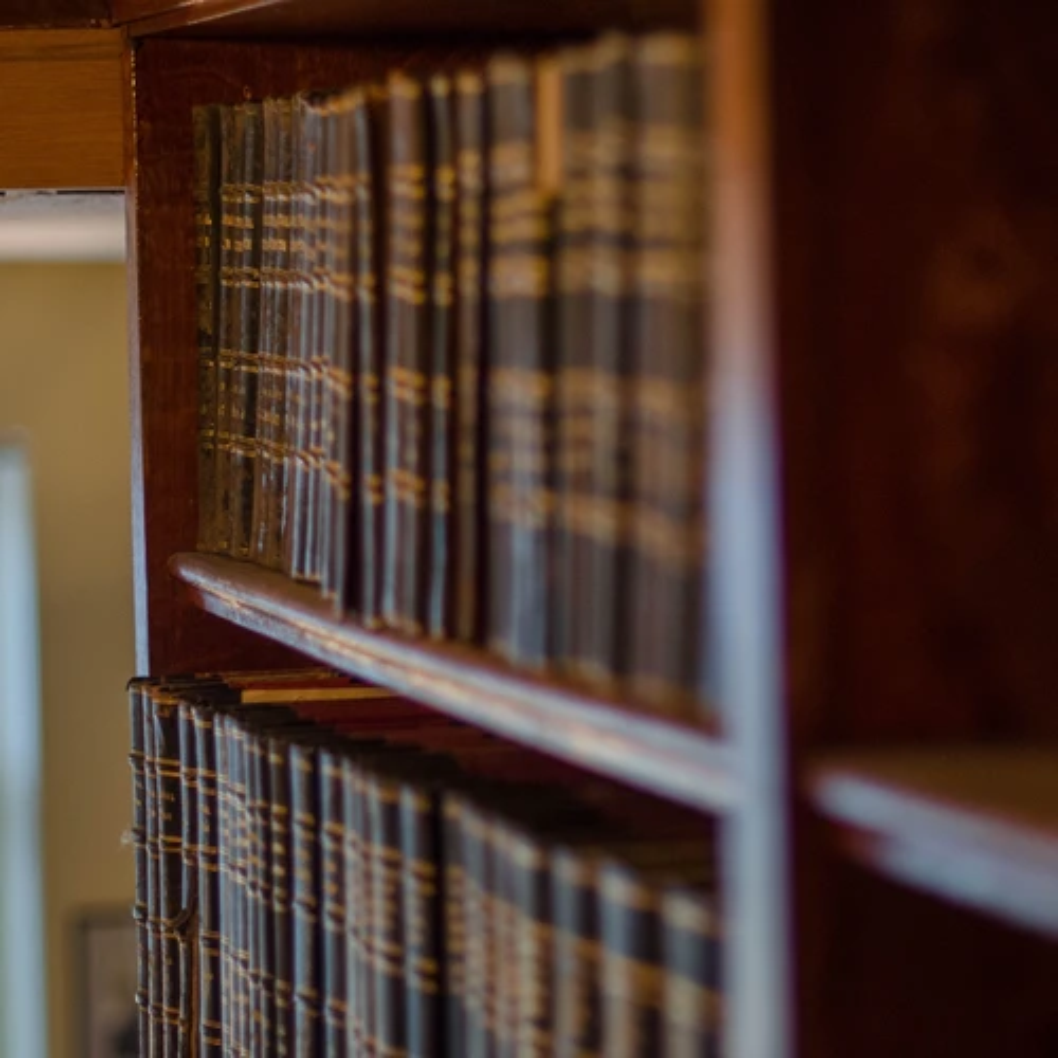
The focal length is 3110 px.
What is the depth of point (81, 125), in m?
1.96
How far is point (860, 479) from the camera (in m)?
1.11
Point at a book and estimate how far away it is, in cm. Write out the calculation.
Location: (405, 354)
Opposite edges: (405, 75), (405, 629)
Span in the image = 629 - 75 = 554 px
Actual span ≈ 25.1 cm
Distance from the camera = focal length * actual span / span in the image = 3110 * 25.1 / 554 = 140.9 cm
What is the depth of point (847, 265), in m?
1.11
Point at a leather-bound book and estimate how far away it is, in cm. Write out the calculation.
Location: (669, 377)
Opposite edges: (669, 34), (669, 714)
Span in the image = 714 - 34 = 680 px
Actual span ≈ 25.7 cm
Distance from the camera = focal length * actual span / span in the image = 3110 * 25.7 / 680 = 117.5 cm
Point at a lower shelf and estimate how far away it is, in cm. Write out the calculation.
Location: (475, 686)
Opposite edges: (170, 568), (737, 788)
Span in the image = sqrt((737 - 170)^2 + (788 - 568)^2) = 608 px
Actual span ≈ 25.4 cm
Distance from the camera = focal length * actual span / span in the image = 3110 * 25.4 / 608 = 129.9 cm
